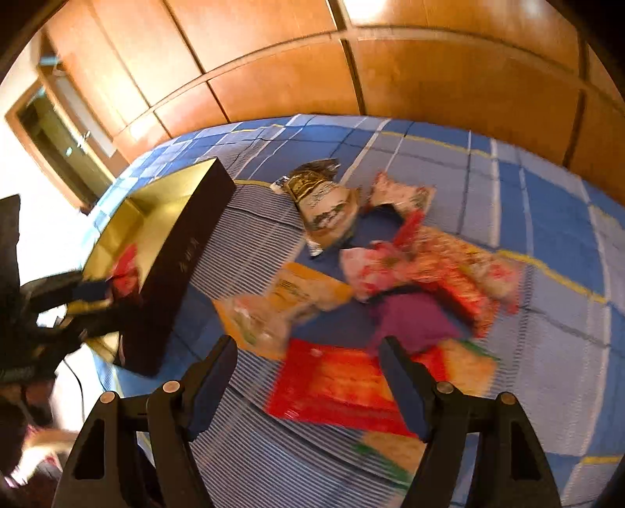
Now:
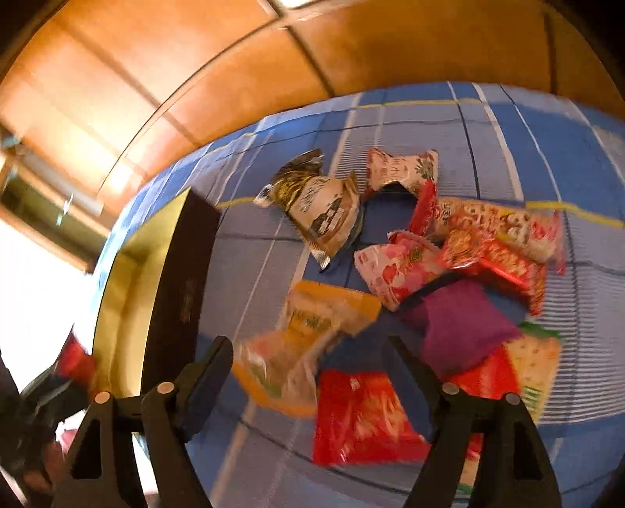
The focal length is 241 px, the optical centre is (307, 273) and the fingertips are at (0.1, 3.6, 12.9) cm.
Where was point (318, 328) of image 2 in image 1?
[298, 299]
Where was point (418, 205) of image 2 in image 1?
[405, 226]
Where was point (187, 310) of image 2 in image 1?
[186, 262]
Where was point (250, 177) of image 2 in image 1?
[270, 164]
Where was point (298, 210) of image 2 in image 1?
[306, 204]
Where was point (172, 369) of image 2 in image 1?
[160, 307]
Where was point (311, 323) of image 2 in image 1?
[294, 294]
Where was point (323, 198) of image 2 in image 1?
[330, 200]
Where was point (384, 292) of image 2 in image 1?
[357, 286]
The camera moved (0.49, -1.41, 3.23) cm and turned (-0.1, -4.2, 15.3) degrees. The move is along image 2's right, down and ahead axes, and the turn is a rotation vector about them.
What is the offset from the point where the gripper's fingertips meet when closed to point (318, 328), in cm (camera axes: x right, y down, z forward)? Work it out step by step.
In image 1: (298, 299)
Lens distortion: small
Without the rotation = (298, 299) rotated by (0.1, 4.2, -15.3) degrees = (323, 298)
Parallax in y = 298 - 328 = -30 px
Pixels from centre = 298 - 273 = 25 px
Depth = (focal length · move down - pixels from centre · move ahead) / parallax = (241 · (-1.41) - 25 · 3.23) / (-30) = (-339.81 - 80.75) / (-30) = -420.56 / (-30) = 14.0 cm
Right of the camera = (x - centre x) · depth / focal length = (318 - 307) · 14.0 / 241 = 0.6 cm
Down from the camera = (y - centre y) · depth / focal length = (328 - 273) · 14.0 / 241 = 3.2 cm
From the fingertips = (right, down, depth) - fingertips = (0.6, 3.2, 14.0) - (0.1, 3.6, 12.9) = (0.5, -0.4, 1.1) cm
Would the fingertips close on that exact spot? maybe
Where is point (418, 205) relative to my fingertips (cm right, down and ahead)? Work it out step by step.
In image 1: (405, 226)
Lens distortion: too large to triangulate
Depth ≈ 14.5 cm
Right of the camera ≈ 7.5 cm
Down from the camera ≈ -4.6 cm
From the fingertips = (right, down, depth) - fingertips = (7.5, -4.6, 14.5) - (0.1, 3.6, 12.9) = (7.4, -8.2, 1.6) cm
Would the fingertips close on that exact spot? no
